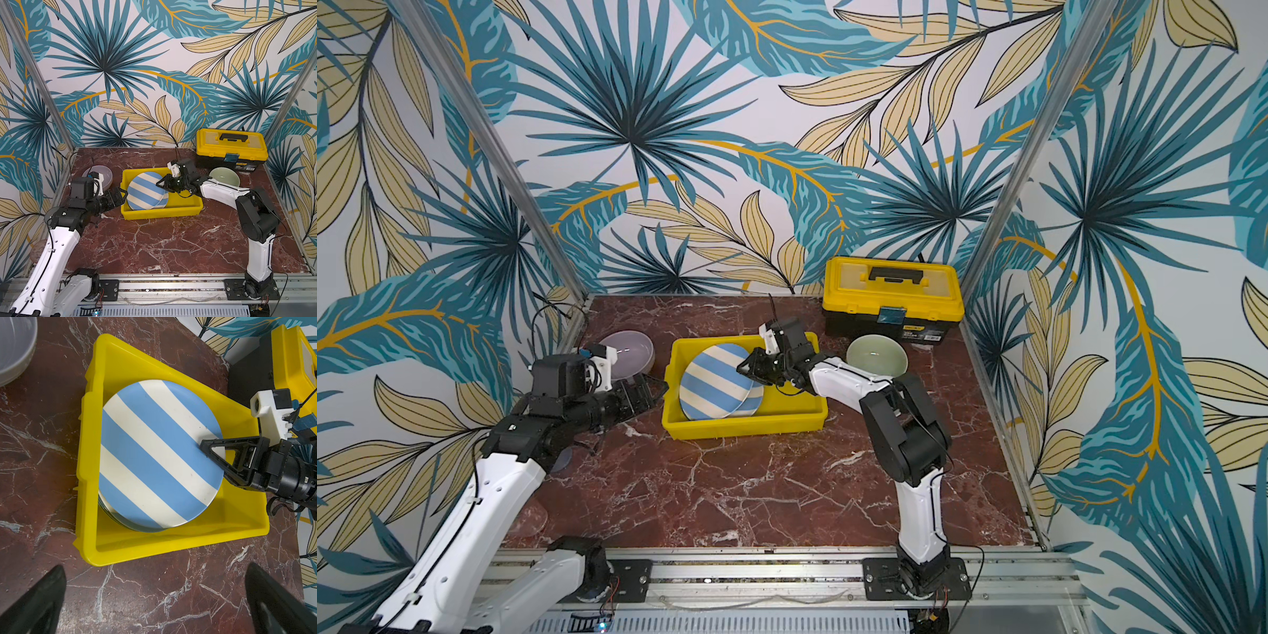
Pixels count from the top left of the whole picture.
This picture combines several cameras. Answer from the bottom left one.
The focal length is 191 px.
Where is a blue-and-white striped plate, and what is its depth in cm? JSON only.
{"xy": [155, 452], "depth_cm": 28.1}
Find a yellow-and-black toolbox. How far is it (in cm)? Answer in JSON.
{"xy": [295, 367], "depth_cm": 40.9}
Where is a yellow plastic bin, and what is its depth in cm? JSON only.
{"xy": [177, 544], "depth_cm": 24.0}
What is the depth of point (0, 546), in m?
0.217
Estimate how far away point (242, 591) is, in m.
0.454
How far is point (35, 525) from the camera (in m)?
0.239
